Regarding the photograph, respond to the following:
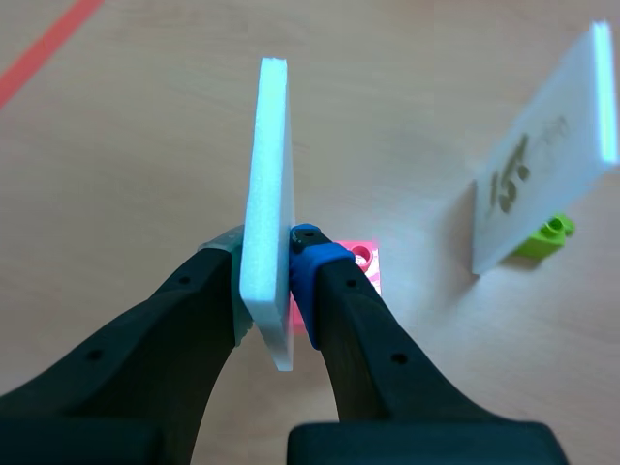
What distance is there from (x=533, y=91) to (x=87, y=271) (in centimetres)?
30.9

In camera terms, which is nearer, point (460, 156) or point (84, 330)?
point (84, 330)

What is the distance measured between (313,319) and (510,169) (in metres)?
0.136

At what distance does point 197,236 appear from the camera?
211 mm

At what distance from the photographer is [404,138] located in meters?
0.245

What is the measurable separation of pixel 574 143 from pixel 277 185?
10.8cm

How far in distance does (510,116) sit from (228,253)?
23.4 centimetres

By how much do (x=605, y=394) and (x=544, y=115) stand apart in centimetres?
13.7

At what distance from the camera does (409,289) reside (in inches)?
7.94

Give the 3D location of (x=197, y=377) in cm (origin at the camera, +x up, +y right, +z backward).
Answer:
(-3.5, -2.8, -9.0)

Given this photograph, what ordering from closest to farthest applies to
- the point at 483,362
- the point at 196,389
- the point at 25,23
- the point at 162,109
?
the point at 196,389 < the point at 483,362 < the point at 162,109 < the point at 25,23

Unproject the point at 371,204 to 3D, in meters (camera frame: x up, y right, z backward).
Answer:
(0.015, 0.032, -0.223)

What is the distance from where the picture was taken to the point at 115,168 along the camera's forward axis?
230 mm

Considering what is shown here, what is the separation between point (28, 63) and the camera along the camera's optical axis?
10.53 inches

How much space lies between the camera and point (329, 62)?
273 mm

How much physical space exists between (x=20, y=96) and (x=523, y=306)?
0.342 m

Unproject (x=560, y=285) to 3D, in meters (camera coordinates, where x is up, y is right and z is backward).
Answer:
(-0.030, 0.133, -0.204)

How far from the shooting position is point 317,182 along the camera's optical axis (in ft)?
0.749

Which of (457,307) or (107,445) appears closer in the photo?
(107,445)

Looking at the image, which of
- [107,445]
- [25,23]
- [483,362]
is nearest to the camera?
[107,445]

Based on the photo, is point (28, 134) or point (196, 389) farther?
point (28, 134)

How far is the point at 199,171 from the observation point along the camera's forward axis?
230 millimetres

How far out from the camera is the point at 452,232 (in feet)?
0.710
